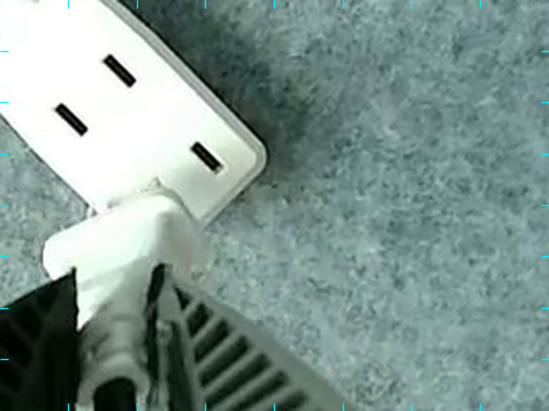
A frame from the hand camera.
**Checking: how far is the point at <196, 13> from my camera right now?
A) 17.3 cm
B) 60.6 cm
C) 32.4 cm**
A

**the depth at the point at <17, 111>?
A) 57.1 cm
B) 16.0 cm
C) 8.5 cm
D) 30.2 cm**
B

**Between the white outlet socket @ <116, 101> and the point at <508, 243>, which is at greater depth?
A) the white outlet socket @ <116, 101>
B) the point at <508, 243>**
B

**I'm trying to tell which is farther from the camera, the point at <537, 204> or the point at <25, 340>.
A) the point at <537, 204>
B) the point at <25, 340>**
A

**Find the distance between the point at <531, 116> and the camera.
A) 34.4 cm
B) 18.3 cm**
B

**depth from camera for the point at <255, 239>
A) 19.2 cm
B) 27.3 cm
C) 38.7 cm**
A

